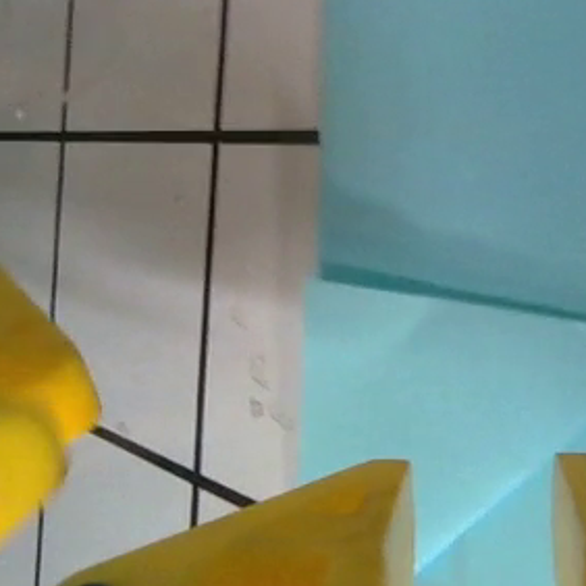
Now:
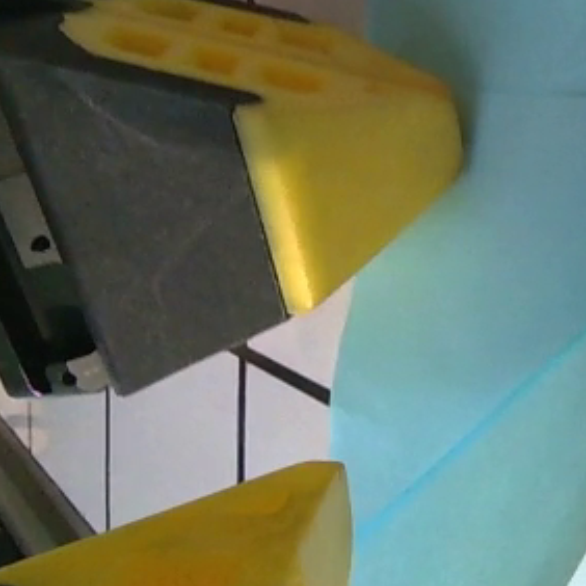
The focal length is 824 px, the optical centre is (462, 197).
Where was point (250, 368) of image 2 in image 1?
[203, 494]
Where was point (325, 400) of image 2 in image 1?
hidden
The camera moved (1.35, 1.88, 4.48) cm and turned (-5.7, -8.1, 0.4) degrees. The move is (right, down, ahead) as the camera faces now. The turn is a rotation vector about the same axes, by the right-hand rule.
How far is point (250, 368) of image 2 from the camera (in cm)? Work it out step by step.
In image 1: (203, 494)
Lens distortion: small
Without the rotation = (203, 494) rotated by (5.7, 8.1, -0.4) degrees = (334, 398)
Shift in x = 334 − 250 = 84 px
Pixels from centre = 334 − 462 = -128 px
Depth = (focal length × move right − pixels from centre × move ahead) ÷ shift = (824 × 1.35 − (-128) × 4.48) ÷ 84 = (1112.4 − (-573.44)) ÷ 84 = 1685.84 ÷ 84 = 20.1 cm
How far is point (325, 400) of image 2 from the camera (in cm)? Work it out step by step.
In image 1: hidden, so can't triangulate
Depth by eye ≈ 18.2 cm
